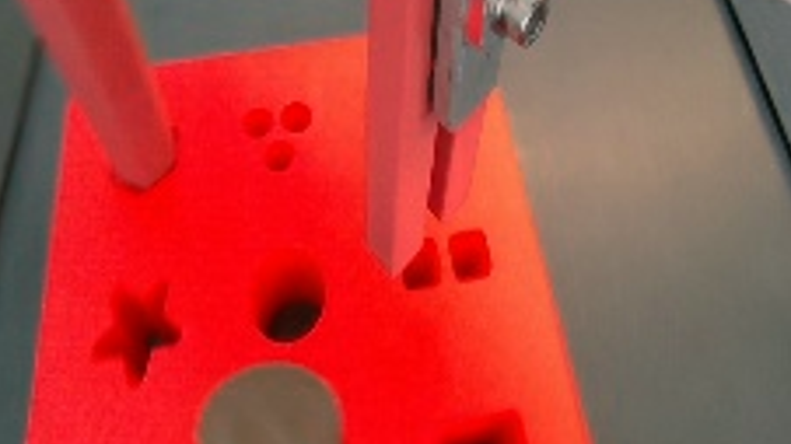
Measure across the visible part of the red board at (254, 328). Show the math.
Physical size ~ 22.9 cm
Opposite edges: (43, 328), (558, 328)
Size in pixels = 558 - 43 = 515 px
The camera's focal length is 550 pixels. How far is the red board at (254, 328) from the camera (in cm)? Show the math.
Distance = focal length * physical size / size in pixels = 550 * 22.9 / 515 = 24.5 cm
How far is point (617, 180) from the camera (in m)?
0.346
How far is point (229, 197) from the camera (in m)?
0.269
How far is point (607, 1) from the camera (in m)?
0.410
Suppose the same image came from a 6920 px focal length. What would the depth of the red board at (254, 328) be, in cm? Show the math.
Distance = focal length * physical size / size in pixels = 6920 * 22.9 / 515 = 307.7 cm
